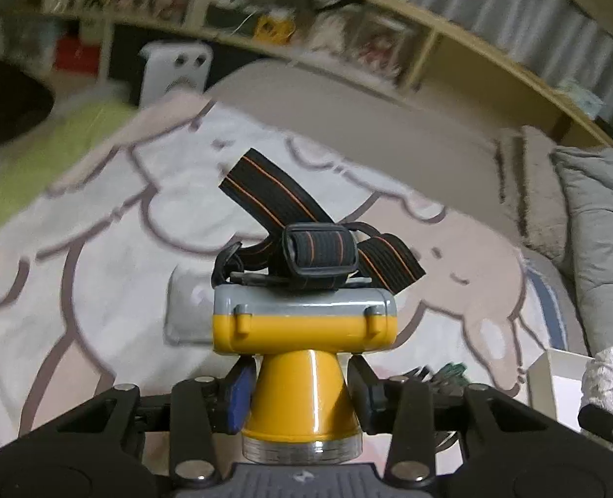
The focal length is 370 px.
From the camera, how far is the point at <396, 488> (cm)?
5.3 cm

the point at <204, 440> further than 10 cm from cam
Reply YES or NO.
NO

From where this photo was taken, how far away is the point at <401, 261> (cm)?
14.7 cm

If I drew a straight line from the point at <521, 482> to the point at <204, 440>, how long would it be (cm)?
6.5 cm

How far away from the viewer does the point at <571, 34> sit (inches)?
36.9 in

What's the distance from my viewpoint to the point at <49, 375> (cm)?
21.1 cm

